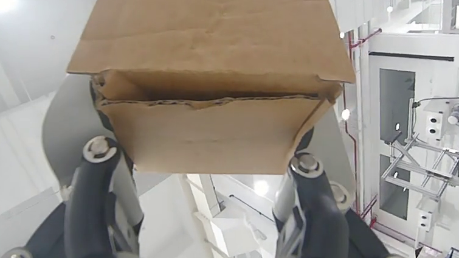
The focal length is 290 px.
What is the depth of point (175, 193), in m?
3.359
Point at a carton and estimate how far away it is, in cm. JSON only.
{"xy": [208, 52], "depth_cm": 8.9}
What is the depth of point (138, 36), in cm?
9.2
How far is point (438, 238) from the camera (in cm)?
481.0
